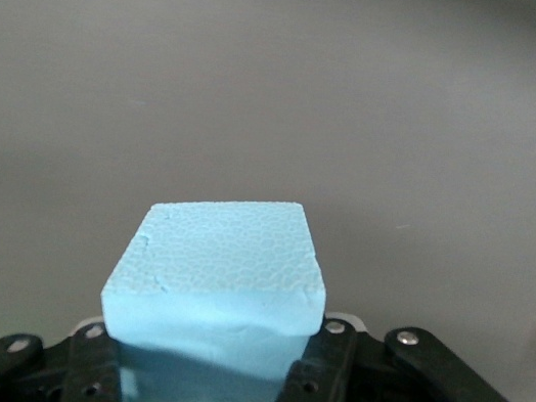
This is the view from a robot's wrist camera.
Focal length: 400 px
For a 20 cm opening, is the blue block at pixel (215, 284) narrow enough?
A) Yes B) No
A

what is distance of the blue block at pixel (215, 284) to the camera
A) 10.6 cm B) 2.4 cm C) 5.0 cm
A

